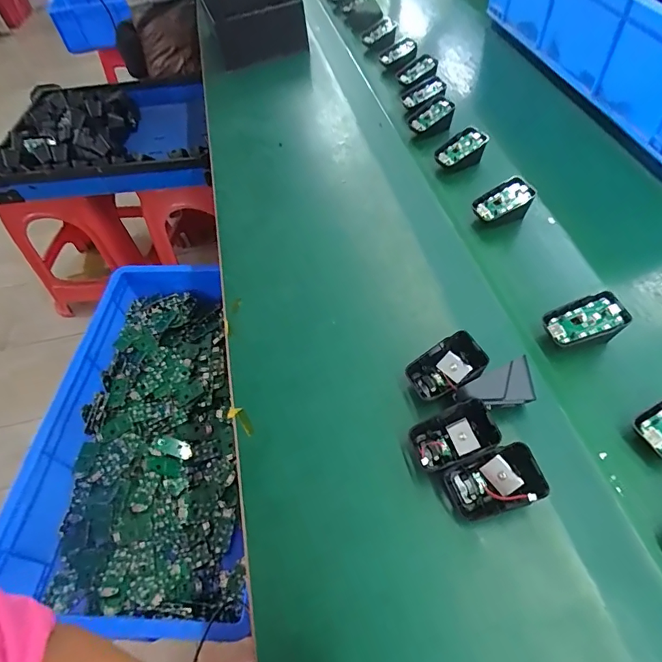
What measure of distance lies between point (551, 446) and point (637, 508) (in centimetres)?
7.6

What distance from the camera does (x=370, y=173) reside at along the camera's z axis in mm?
633

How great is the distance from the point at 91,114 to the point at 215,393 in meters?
0.925

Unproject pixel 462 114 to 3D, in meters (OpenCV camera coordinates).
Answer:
(0.207, -0.341, 0.684)

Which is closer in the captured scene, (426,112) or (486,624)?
(486,624)

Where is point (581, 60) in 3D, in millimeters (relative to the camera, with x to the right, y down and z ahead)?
(400, -432, 692)

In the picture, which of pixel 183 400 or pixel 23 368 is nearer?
pixel 183 400

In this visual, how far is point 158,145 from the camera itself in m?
1.303

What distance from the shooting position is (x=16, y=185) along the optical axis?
3.340 feet

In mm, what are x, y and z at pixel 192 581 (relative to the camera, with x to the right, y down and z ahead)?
(-212, 382, 662)

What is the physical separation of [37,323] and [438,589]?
1555 millimetres

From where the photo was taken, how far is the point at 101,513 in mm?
710

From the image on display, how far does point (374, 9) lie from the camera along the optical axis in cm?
95.8

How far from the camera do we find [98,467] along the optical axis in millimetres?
750

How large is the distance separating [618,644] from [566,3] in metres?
0.891

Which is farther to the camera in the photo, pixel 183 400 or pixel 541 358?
pixel 183 400

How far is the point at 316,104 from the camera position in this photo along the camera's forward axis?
766mm

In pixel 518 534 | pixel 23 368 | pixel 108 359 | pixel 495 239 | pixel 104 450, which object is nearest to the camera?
pixel 518 534

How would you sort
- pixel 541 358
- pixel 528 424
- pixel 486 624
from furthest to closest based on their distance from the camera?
pixel 541 358
pixel 528 424
pixel 486 624

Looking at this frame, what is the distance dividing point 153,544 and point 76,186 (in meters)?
0.872

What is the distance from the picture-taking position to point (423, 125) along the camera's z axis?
2.234 feet

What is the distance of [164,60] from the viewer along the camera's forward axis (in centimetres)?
140.2

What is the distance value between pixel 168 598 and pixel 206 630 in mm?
145
